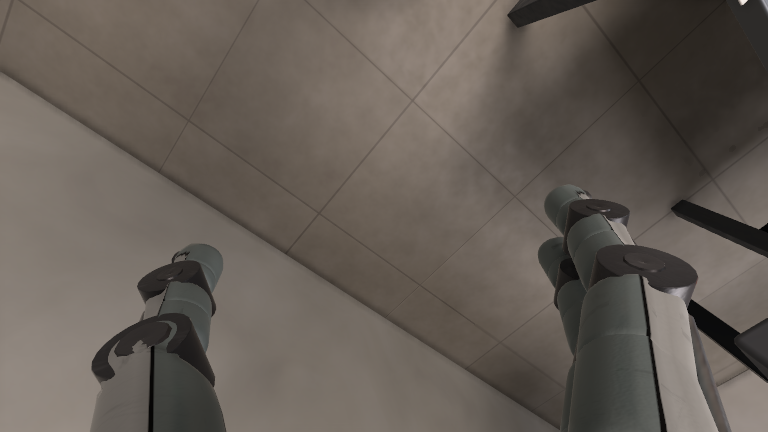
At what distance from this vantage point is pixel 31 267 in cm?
71.8

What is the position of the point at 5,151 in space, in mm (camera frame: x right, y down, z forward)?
(-1079, -184, 878)

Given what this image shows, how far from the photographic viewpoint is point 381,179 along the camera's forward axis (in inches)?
50.37

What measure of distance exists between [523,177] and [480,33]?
1.900ft

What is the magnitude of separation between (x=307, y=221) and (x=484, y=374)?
4.411 ft

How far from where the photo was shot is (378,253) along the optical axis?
142.5 cm

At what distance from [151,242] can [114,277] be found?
17.5cm

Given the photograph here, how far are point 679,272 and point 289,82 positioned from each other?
1.236m

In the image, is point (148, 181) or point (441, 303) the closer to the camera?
point (148, 181)

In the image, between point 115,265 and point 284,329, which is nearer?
point 115,265

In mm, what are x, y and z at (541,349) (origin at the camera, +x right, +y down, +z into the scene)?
(872, 739, 1705)

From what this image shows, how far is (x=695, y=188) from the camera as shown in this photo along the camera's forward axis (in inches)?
52.53

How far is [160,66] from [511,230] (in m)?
1.522

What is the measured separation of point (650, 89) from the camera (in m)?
1.163

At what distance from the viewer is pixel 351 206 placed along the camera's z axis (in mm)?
1325

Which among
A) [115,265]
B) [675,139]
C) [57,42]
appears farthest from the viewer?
[675,139]

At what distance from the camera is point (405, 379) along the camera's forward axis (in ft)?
4.360

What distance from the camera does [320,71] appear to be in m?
1.108

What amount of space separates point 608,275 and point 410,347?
1.604m

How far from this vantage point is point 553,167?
1.278 m

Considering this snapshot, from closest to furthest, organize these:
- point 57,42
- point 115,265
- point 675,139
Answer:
point 115,265, point 57,42, point 675,139

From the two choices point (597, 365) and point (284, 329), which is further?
point (284, 329)

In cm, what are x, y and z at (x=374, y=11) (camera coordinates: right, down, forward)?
(-3.2, -68.9, 103.8)
